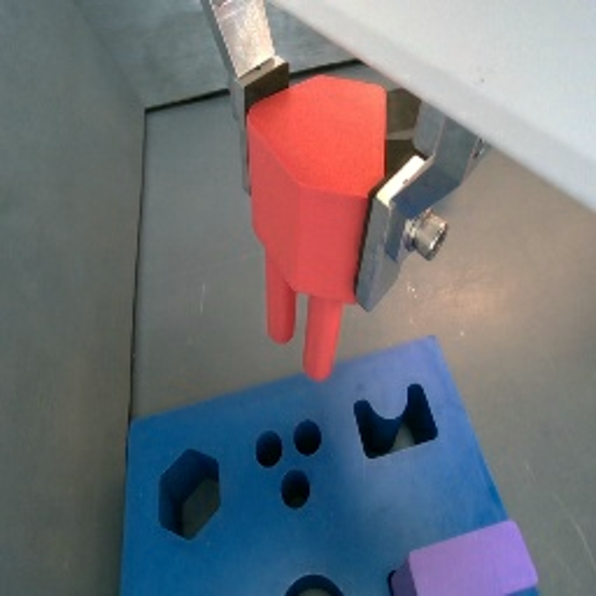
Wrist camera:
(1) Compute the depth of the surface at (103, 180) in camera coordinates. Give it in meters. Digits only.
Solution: 0.401
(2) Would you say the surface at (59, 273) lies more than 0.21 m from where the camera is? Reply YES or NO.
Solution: YES
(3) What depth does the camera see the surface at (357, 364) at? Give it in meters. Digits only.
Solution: 0.268
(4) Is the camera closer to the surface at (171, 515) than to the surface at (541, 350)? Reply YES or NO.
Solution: YES
